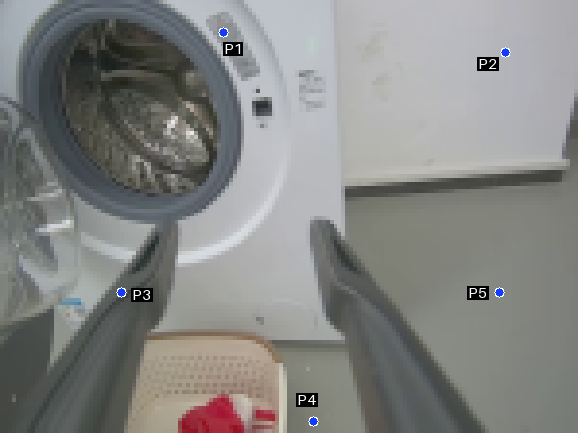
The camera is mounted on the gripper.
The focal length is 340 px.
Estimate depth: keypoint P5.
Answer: Maybe 769 mm.
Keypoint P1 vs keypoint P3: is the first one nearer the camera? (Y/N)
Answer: N
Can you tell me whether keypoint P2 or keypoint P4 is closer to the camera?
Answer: Pretty sure it's keypoint P4.
